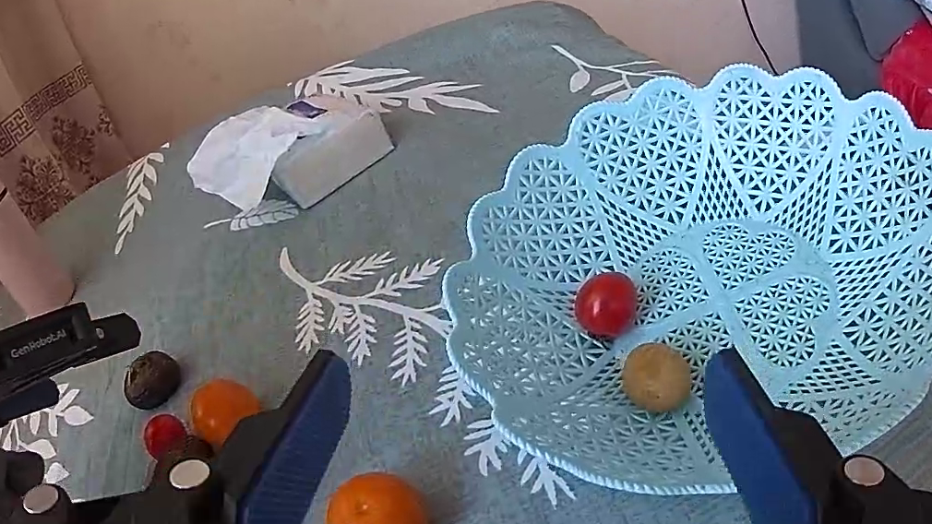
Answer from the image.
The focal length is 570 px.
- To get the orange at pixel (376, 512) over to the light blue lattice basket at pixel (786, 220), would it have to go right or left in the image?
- Right.
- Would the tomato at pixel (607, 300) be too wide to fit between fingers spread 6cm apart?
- Nope.
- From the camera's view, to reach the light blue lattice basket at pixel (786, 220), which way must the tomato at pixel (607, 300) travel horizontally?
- Right.
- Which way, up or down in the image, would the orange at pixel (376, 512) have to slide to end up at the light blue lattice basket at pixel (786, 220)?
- Up.
